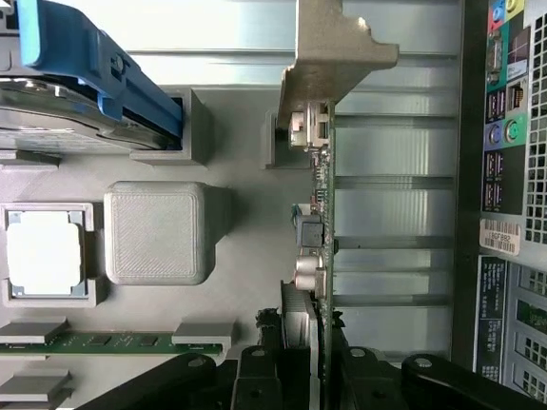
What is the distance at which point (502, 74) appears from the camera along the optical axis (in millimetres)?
211

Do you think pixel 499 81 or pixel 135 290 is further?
pixel 135 290

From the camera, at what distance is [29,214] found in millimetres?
227

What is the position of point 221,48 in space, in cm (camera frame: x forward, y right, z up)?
(24.3, -3.4, 10.0)

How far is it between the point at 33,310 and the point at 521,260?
0.293 m

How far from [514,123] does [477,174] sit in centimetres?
3.8

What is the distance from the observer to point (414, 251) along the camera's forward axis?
24.8cm

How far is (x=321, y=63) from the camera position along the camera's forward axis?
86mm

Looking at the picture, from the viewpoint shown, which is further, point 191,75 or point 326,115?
point 191,75

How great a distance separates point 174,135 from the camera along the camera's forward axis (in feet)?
0.632

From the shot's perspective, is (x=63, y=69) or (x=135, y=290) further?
(x=135, y=290)

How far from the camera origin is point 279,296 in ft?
0.803

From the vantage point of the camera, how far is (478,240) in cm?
23.1

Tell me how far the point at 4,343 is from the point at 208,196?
0.203m

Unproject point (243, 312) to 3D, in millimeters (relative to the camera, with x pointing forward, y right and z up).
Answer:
(245, -20, -71)

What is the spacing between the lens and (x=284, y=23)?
24.2 centimetres

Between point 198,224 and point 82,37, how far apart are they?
0.054 meters

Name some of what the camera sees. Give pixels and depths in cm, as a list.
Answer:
- blue carrier (81, 63): 9.2 cm
- gpu (324, 222): 12.8 cm
- square CPU chip (45, 252): 22.6 cm
- tray (243, 230): 24.3 cm
- memory stick (109, 341): 23.0 cm
